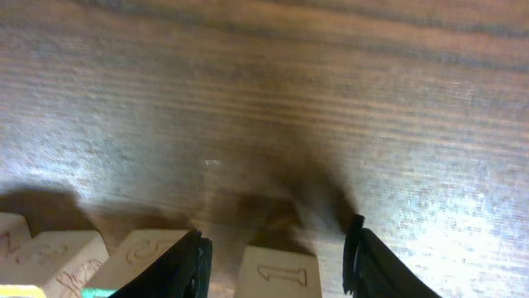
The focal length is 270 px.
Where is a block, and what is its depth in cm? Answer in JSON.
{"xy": [278, 273], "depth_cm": 9.7}
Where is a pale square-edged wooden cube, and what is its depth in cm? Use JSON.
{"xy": [48, 270], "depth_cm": 9.8}
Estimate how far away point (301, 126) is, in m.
0.092
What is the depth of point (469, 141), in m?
0.087
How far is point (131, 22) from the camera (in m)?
0.087
